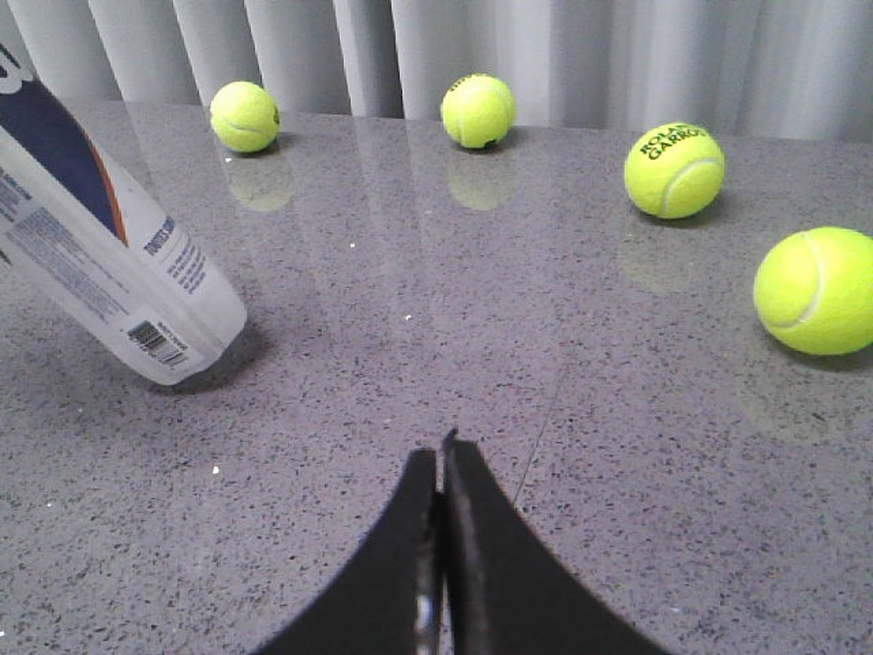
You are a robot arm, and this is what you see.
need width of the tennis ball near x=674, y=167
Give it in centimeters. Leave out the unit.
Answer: 6.4
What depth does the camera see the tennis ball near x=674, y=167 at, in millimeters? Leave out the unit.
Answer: 439
